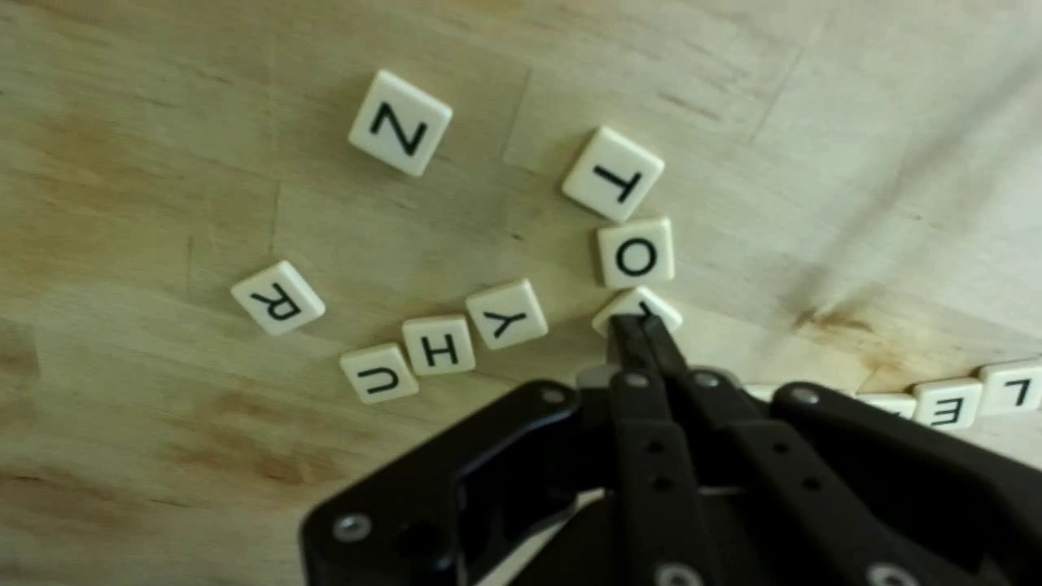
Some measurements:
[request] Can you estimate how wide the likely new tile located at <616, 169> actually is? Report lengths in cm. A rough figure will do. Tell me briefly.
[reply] My estimate is 2 cm.
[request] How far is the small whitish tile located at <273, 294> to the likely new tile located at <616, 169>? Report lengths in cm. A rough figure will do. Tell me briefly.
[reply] 10 cm
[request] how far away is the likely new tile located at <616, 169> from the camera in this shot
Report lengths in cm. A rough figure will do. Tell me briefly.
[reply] That's 14 cm.
